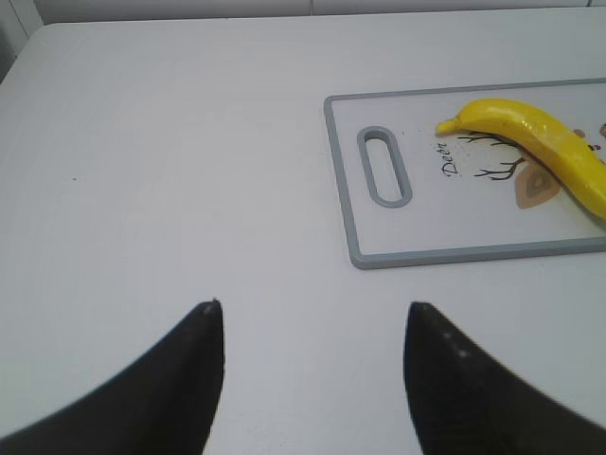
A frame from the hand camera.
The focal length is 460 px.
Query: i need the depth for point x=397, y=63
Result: I'd estimate 56.9 centimeters.
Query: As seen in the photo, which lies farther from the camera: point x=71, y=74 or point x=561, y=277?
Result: Point x=71, y=74 lies farther out.
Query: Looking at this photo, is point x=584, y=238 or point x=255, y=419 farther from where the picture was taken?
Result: The more distant is point x=584, y=238.
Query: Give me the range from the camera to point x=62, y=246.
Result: Roughly 40.7 centimeters from the viewpoint.
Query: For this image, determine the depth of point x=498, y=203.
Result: I'd estimate 42.7 centimeters.
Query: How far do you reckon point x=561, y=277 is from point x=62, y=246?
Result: 42.2 centimeters
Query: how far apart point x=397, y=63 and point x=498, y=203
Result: roughly 23.3 centimeters
